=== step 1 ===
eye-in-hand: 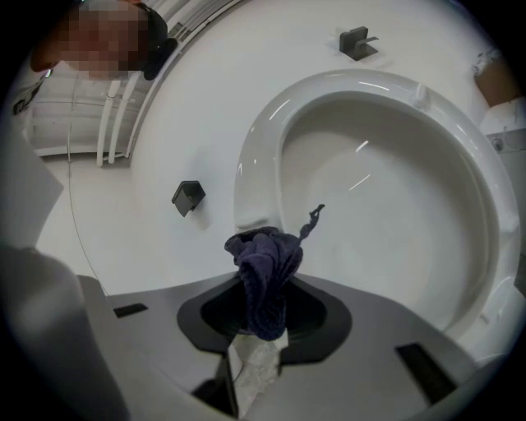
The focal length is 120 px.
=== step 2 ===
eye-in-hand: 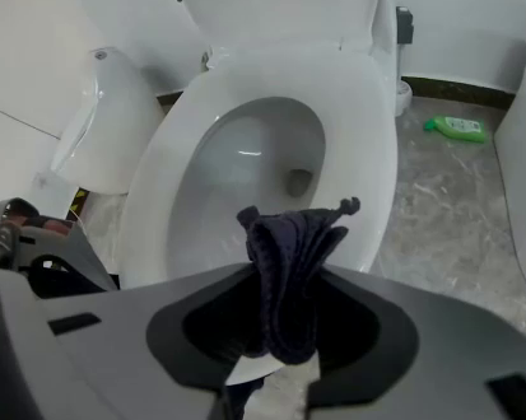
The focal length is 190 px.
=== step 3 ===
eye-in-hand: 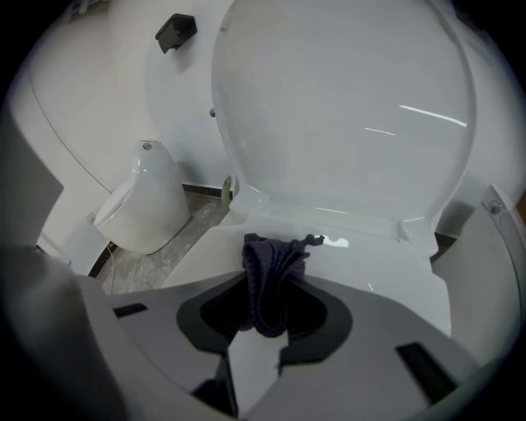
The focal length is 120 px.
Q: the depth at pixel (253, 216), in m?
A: Roughly 0.169 m
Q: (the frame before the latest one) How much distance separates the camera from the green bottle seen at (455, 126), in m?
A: Roughly 0.423 m
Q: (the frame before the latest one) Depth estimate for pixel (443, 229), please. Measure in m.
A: Roughly 0.415 m
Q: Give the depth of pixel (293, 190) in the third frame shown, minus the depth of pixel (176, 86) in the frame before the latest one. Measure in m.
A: -0.805 m
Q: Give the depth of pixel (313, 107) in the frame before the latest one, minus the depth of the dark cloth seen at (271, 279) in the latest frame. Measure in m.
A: 0.137 m
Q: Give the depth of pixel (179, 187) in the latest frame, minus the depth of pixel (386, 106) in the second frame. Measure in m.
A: 0.556 m
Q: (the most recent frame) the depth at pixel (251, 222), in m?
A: Roughly 0.162 m
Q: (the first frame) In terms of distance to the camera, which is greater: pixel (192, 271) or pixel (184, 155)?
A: Pixel (192, 271)
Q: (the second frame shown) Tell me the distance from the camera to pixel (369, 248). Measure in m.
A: Roughly 0.143 m
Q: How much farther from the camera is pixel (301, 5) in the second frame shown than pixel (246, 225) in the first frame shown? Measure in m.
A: 0.048 m
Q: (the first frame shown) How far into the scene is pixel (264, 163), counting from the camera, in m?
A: Roughly 0.138 m
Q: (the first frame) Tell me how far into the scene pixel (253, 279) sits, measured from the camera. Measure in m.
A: Roughly 0.086 m
